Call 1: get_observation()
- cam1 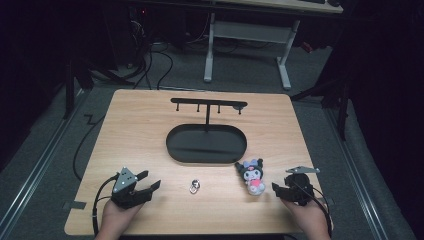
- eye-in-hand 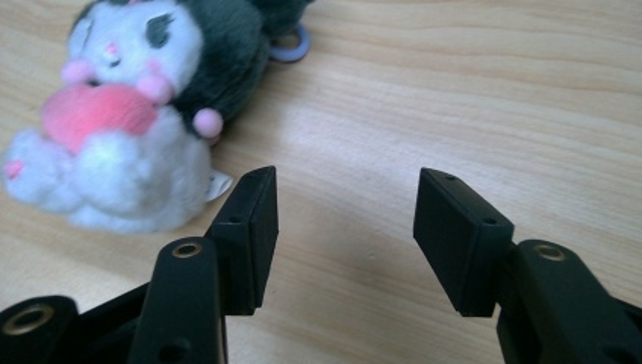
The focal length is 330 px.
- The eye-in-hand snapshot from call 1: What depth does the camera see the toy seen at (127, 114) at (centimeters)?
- Approximately 9.4 cm
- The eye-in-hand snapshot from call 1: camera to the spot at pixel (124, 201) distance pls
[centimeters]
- Approximately 9.1 cm
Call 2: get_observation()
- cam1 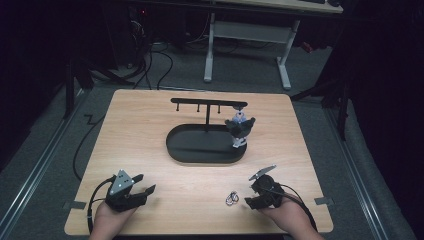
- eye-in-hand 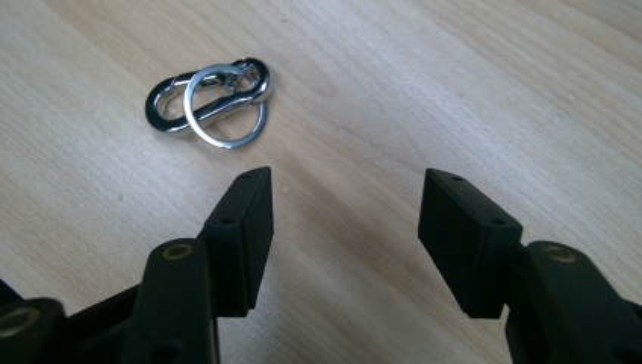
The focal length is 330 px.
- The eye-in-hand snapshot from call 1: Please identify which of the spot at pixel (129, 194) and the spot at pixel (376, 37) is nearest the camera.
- The spot at pixel (129, 194)
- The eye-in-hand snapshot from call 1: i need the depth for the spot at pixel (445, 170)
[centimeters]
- Approximately 14.0 cm
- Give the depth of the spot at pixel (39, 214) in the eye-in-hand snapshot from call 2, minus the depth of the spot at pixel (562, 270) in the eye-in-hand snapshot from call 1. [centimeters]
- 6.4 cm
